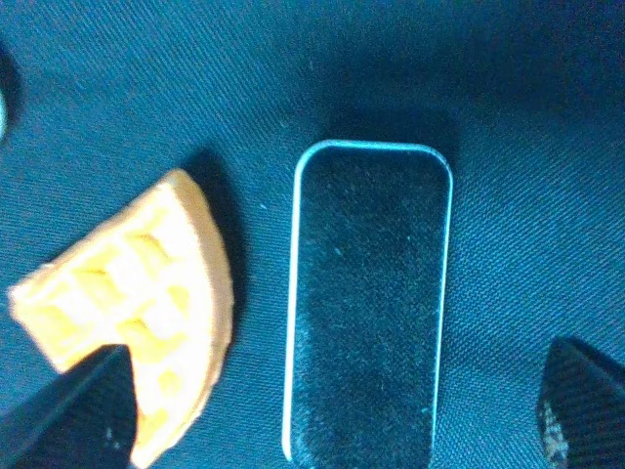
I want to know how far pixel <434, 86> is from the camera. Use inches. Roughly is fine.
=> Close to 9 inches.
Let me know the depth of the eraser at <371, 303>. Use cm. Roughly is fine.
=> It's roughly 23 centimetres from the lens.
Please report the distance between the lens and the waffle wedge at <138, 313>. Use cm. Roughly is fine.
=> It's roughly 23 centimetres from the lens.
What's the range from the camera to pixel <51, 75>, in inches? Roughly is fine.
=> Pixel <51, 75> sits about 9 inches away.
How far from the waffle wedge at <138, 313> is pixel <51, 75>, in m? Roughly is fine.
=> Somewhere around 0.10 metres.
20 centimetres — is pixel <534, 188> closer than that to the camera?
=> no
